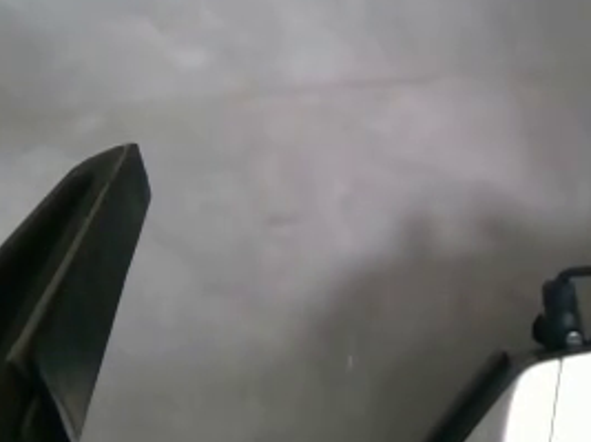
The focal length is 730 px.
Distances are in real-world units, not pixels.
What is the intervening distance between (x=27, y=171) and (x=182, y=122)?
16.0 centimetres

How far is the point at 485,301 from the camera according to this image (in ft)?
2.294

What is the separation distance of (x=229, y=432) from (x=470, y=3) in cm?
49.6

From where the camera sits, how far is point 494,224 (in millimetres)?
707

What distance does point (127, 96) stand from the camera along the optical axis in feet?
2.453

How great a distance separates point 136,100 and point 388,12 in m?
0.275

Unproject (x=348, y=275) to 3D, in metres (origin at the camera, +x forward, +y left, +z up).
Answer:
(0.710, -0.053, -0.053)

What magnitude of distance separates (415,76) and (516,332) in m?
0.278

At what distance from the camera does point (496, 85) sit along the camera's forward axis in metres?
0.723

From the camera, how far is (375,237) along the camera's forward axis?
28.05 inches

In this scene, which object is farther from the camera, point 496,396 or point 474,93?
point 474,93

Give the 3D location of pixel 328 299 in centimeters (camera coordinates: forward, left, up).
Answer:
(70.8, -3.4, -7.6)

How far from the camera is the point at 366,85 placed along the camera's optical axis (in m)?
0.732

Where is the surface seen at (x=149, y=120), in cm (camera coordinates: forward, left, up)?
(74.4, 14.6, 10.3)

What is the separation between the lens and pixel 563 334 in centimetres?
49.1

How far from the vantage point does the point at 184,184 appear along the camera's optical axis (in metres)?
0.731

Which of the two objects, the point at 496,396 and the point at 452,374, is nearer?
the point at 496,396

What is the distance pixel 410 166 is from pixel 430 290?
126mm

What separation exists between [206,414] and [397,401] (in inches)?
7.16

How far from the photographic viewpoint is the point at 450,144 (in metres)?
0.719

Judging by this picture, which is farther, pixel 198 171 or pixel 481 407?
pixel 198 171
